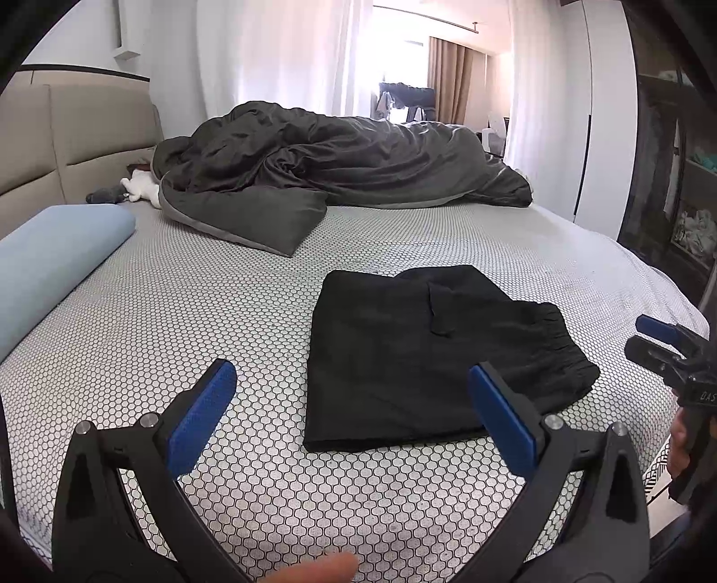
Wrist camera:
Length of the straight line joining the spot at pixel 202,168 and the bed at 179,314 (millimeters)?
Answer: 639
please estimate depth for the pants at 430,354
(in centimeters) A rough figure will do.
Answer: 35
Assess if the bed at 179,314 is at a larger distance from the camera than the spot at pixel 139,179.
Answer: No
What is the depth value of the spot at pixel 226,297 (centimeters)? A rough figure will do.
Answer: 46
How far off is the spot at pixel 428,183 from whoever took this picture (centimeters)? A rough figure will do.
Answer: 102
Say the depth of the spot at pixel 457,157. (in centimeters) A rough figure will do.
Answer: 108
